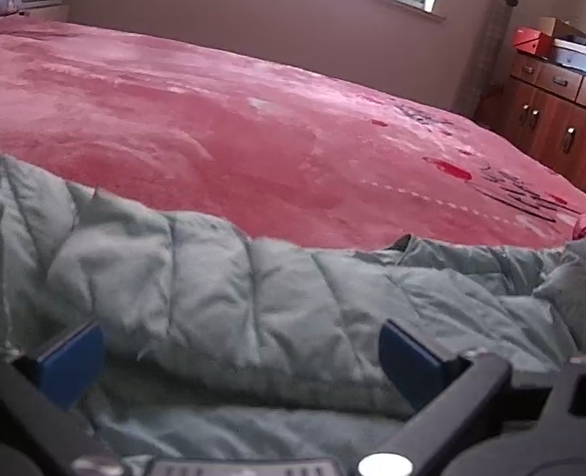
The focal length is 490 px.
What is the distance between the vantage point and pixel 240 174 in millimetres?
467

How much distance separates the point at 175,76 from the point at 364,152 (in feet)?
1.21

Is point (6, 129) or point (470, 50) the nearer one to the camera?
point (6, 129)

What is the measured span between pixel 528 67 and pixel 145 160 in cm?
205.9

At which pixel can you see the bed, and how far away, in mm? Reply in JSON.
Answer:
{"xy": [247, 117], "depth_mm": 653}

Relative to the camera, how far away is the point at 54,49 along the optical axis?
2.591ft

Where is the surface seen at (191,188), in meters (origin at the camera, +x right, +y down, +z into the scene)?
(-0.086, -0.042, 0.411)

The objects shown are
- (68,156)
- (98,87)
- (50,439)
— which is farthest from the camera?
(98,87)

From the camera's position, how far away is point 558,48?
175.8cm

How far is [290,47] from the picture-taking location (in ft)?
7.14

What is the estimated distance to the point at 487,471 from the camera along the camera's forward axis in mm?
59

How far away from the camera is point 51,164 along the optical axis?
14.80 inches

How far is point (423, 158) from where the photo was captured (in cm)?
71.3

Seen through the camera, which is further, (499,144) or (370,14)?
(370,14)

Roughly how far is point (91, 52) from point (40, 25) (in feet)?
1.21

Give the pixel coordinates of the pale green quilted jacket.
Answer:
[247,309]

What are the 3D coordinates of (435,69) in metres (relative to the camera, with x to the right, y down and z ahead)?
(0.726, -0.825, 2.276)

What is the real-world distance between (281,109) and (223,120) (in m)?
0.15

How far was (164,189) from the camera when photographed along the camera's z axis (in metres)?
0.40
